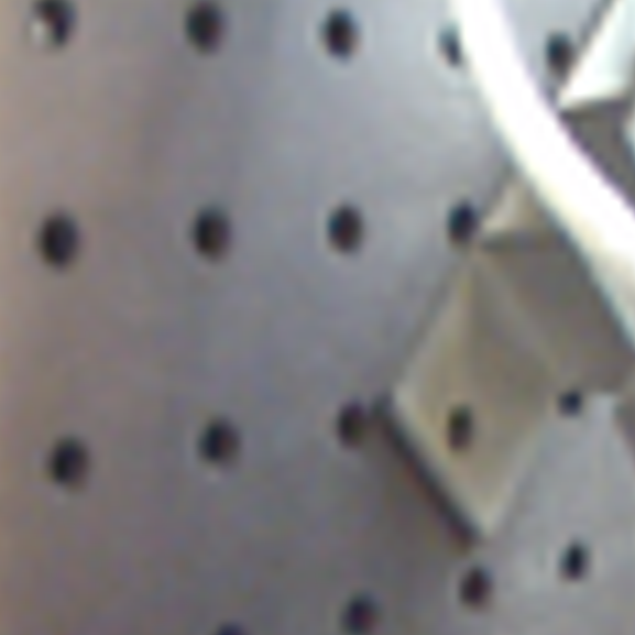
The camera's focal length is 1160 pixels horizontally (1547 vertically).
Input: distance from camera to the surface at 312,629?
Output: about 0.188 metres
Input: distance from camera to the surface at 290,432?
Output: about 0.187 metres
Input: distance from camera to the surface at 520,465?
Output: about 0.207 metres
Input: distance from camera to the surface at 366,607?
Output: about 0.197 metres
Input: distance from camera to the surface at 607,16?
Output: about 0.219 metres
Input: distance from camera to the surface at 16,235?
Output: about 0.164 metres
